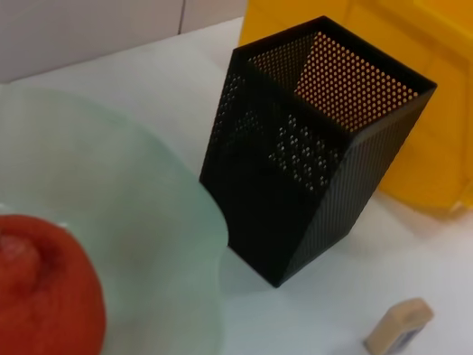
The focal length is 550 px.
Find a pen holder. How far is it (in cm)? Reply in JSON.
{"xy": [333, 140], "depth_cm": 23.1}
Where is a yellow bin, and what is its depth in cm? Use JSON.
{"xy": [428, 33], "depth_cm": 29.2}
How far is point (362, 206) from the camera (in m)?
0.312
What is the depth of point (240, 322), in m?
0.281
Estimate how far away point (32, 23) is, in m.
0.368
